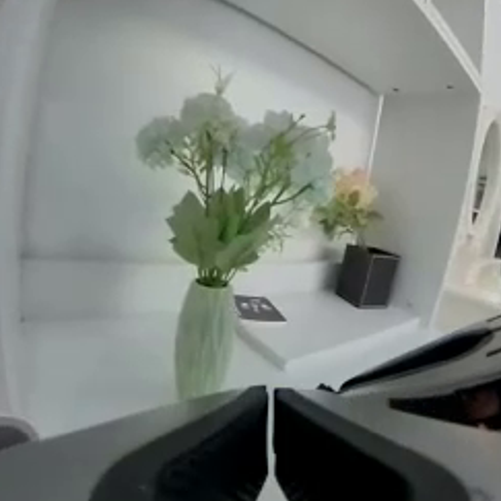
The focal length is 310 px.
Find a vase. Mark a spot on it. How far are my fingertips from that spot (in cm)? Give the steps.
Where the fingertips would meet: at (292, 376), depth ~ 11.0 cm
Vase: at (203, 343), depth ~ 25.8 cm
Forward = object depth - fingertip depth = 25.8 - 11.0 = 14.8 cm
Right of the fingertips ~ -6.7 cm
Down from the fingertips ~ 4.2 cm
Total distance = sqrt(forward**2 + right**2 + down**2) = sqrt(14.8**2 + (-6.7)**2 + 4.2**2) = 16.8 cm
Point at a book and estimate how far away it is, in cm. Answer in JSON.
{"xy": [254, 310], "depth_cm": 49.7}
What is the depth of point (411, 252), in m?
0.66
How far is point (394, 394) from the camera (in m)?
0.12
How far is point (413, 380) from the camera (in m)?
0.13
